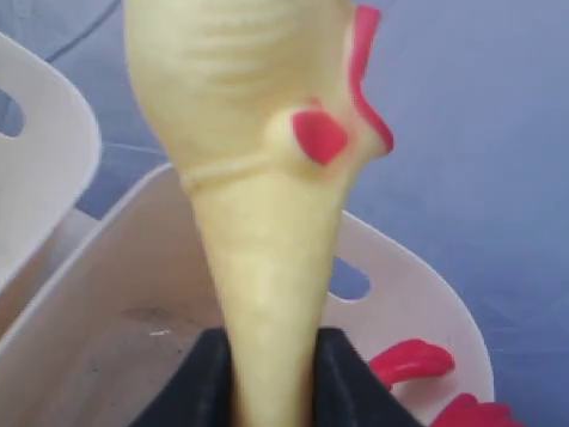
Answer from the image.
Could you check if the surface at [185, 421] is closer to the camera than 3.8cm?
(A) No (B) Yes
A
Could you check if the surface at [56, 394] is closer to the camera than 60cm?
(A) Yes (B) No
A
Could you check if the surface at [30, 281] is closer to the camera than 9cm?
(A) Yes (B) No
B
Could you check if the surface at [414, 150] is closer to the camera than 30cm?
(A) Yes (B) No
B
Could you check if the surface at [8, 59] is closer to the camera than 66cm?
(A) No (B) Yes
B
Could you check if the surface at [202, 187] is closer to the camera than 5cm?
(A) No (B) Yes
A
